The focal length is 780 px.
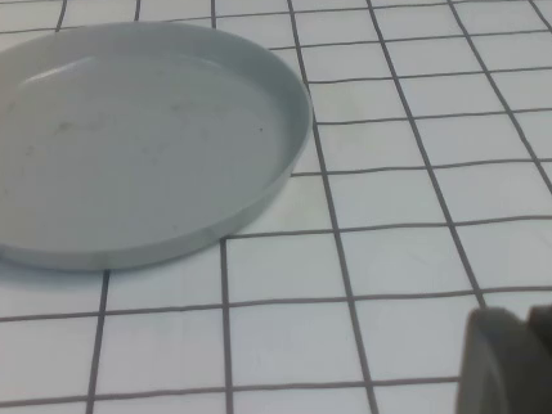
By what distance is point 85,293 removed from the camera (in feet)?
1.016

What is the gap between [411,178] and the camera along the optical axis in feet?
1.195

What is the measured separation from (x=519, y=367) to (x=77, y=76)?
1.244 ft

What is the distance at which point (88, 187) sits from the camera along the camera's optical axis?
36.0 centimetres

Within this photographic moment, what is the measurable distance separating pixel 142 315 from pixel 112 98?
16.1 cm

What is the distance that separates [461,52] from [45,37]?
0.234m

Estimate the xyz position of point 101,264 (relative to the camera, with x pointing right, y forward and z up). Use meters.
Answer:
(-0.070, 0.308, -0.023)

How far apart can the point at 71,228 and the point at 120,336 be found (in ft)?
0.220

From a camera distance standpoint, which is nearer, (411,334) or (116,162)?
(411,334)

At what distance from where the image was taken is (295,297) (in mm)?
306

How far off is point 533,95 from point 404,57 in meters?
0.075

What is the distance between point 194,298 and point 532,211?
0.151m

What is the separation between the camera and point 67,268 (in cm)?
30.9

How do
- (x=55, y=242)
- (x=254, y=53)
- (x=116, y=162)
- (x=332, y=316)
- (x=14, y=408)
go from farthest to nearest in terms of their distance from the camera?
1. (x=254, y=53)
2. (x=116, y=162)
3. (x=55, y=242)
4. (x=332, y=316)
5. (x=14, y=408)

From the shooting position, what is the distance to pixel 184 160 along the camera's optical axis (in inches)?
14.73

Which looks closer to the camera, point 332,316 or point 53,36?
point 332,316

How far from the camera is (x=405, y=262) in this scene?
1.051ft

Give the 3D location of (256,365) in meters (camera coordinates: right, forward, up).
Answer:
(-0.007, 0.280, -0.057)

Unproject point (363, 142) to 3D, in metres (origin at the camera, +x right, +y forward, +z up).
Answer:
(0.043, 0.387, 0.032)

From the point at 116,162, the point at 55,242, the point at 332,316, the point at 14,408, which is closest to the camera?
the point at 14,408

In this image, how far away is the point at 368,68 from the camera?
0.443 m

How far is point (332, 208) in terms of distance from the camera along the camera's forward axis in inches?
13.70

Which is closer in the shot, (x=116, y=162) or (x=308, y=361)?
(x=308, y=361)
